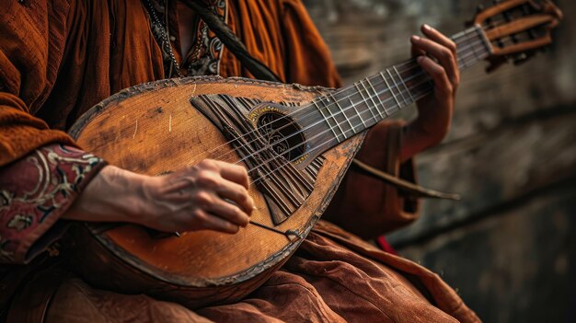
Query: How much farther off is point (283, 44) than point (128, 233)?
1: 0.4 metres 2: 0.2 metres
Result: 1: 0.4 metres
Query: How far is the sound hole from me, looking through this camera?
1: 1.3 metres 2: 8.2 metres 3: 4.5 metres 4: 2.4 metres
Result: 1: 1.3 metres
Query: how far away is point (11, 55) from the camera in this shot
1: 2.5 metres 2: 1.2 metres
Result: 2: 1.2 metres
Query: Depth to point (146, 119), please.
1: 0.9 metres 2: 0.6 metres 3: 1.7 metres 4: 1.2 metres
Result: 4: 1.2 metres
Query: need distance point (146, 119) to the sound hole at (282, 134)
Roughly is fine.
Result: 0.2 metres.
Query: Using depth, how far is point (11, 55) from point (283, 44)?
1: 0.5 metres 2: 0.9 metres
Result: 1: 0.5 metres
